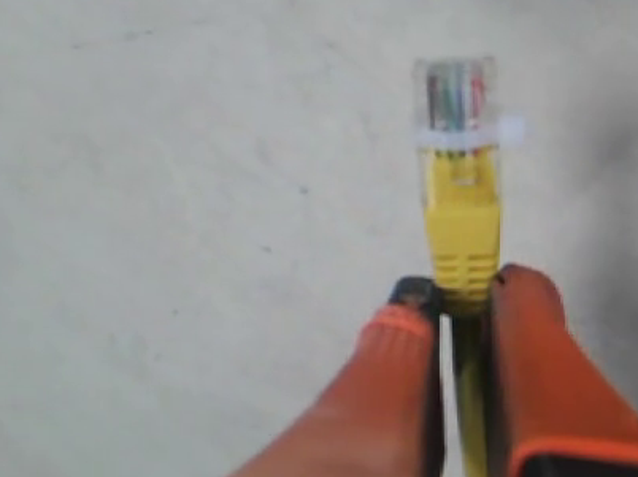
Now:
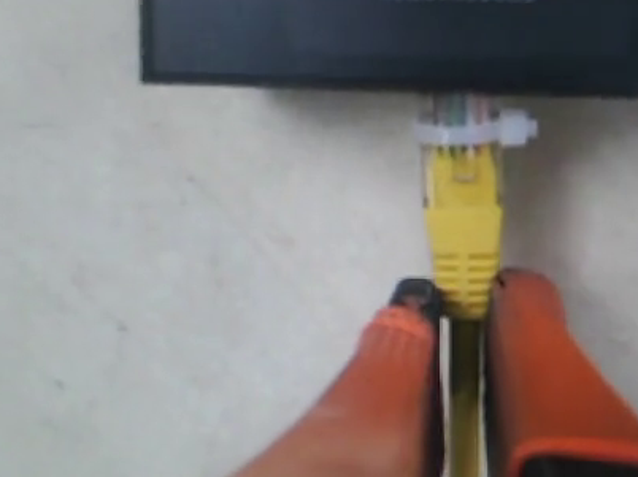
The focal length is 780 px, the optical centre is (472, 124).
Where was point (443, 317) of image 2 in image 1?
on the gripper
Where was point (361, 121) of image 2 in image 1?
out of view
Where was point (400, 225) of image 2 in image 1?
[518, 49]
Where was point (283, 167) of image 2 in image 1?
[399, 14]
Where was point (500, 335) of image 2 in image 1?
on the gripper
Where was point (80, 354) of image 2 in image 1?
[274, 217]
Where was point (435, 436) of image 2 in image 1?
on the gripper
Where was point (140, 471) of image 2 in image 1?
[344, 316]
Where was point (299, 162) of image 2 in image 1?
[412, 6]
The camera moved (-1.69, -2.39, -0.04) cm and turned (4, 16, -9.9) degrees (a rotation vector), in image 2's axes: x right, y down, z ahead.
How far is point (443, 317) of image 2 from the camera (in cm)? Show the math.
In image 1: it moves with the camera, so can't triangulate
Depth ~ 10.0 cm
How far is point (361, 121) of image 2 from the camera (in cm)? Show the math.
In image 1: out of view, so can't triangulate
Depth ~ 13.6 cm
